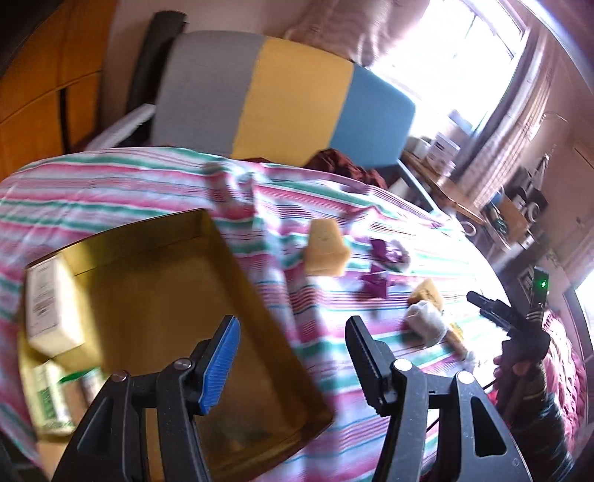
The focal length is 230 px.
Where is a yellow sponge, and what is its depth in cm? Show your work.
Pixel: (326, 255)
Endpoints: (306, 247), (348, 247)
Size in the image = 348 - 306 = 42 px
Real size ≈ 5.3 cm
Distance = focal length · real size / size in the image = 230 · 5.3 / 42 = 29.0 cm
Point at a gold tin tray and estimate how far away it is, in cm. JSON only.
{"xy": [157, 283], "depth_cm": 23.9}
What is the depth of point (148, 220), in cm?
22.9
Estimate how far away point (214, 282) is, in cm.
26.7
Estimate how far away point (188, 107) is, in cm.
68.8
